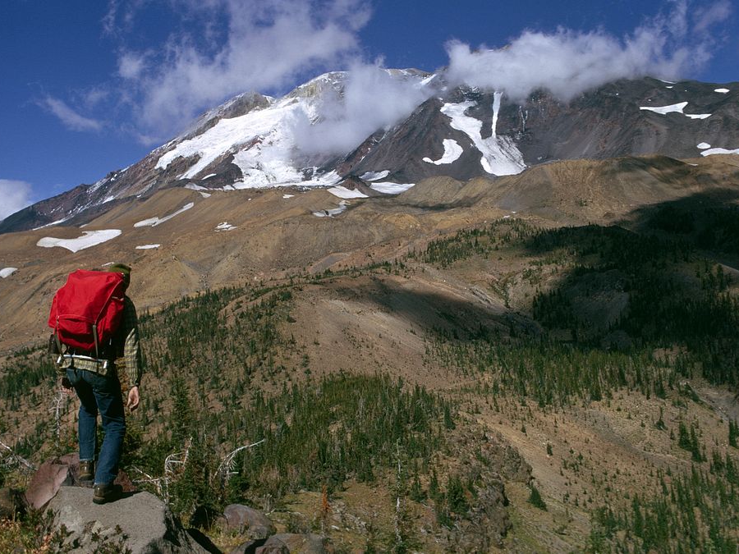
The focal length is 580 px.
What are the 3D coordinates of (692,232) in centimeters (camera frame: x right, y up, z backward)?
(3887, 533, -6999)

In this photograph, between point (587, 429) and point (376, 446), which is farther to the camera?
point (587, 429)

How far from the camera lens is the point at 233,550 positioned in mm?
6647

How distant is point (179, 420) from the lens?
10700 millimetres

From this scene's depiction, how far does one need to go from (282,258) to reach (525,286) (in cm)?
3235

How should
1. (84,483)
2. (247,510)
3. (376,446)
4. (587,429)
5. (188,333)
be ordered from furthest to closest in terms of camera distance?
(188,333), (587,429), (376,446), (247,510), (84,483)

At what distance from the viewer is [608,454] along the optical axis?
2071 centimetres

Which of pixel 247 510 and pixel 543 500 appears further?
pixel 543 500

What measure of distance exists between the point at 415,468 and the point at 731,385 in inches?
891

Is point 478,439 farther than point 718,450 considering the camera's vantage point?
No

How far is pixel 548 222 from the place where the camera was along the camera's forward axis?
72.3 meters

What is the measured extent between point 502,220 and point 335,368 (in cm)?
4665

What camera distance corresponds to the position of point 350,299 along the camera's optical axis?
37.8 meters

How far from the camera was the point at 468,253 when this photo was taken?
57.1m

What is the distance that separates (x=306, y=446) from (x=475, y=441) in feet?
16.4

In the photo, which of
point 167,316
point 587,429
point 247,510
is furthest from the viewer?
point 167,316

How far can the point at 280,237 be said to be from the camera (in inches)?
2974

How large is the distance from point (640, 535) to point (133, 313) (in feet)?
49.3

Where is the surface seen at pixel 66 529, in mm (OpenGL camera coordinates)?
(-2644, -2204, -4963)

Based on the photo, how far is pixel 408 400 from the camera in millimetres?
19262

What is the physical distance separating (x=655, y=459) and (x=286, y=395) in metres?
14.1

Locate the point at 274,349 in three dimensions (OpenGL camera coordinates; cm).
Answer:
(-465, -354, -2810)

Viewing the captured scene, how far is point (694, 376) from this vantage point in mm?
30528
